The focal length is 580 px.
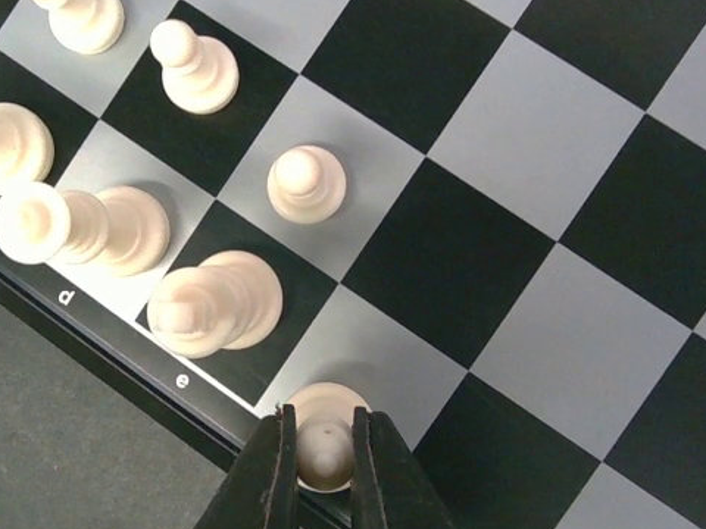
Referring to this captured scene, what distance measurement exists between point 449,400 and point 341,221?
0.139ft

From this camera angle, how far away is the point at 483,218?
119mm

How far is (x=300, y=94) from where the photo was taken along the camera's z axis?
0.119 metres

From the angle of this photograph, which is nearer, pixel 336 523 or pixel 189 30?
pixel 189 30

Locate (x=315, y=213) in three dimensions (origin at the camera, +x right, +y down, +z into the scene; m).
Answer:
(-0.008, -0.010, 0.113)

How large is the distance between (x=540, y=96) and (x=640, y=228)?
0.109 ft

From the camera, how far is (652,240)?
0.119m

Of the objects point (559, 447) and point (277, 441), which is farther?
point (559, 447)

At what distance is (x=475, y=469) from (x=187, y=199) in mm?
81

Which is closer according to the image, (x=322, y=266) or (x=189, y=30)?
(x=189, y=30)

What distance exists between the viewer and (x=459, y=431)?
11.9cm

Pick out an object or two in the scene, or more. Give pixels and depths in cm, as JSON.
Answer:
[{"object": "board", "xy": [577, 84], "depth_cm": 11.9}]

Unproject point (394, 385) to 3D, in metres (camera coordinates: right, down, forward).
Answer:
(0.008, 0.025, 0.119)

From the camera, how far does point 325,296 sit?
119mm

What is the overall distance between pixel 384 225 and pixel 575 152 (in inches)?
1.62

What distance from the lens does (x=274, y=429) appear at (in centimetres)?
8.3

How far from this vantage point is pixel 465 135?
11.9 cm

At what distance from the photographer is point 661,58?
4.67 inches
